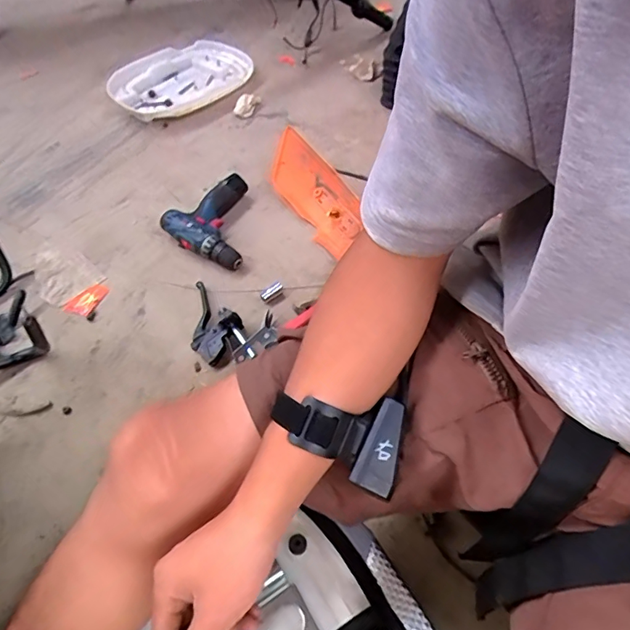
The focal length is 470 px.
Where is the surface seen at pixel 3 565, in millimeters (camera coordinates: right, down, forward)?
(-387, 311, 584)

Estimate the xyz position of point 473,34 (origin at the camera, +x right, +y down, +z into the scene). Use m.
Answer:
(0.077, -0.136, 0.228)

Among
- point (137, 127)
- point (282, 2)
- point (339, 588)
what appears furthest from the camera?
point (282, 2)

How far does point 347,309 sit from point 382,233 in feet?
0.20

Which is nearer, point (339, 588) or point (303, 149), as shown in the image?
point (339, 588)

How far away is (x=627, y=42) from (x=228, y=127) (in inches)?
43.20

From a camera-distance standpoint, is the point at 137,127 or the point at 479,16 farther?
the point at 137,127

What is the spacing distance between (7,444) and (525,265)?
2.371ft

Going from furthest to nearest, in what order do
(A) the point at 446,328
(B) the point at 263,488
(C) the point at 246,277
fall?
(C) the point at 246,277 > (A) the point at 446,328 > (B) the point at 263,488

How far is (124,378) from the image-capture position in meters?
0.75

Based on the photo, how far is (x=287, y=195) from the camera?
3.179 ft

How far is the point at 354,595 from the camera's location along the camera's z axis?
0.46m

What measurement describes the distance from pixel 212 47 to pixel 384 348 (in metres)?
1.34

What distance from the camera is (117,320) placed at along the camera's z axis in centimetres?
81.4

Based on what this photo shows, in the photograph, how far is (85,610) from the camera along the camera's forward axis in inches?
15.44

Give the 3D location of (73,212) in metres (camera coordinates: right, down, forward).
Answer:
(-0.518, -0.220, 1.008)

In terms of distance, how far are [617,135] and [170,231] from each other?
2.649 ft

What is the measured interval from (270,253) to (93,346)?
0.35 metres

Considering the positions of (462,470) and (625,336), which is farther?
(462,470)

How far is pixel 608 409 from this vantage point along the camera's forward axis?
245 millimetres

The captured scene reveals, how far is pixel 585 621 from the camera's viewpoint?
12.17 inches

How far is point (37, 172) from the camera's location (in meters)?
1.11

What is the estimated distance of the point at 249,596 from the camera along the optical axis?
1.013 ft
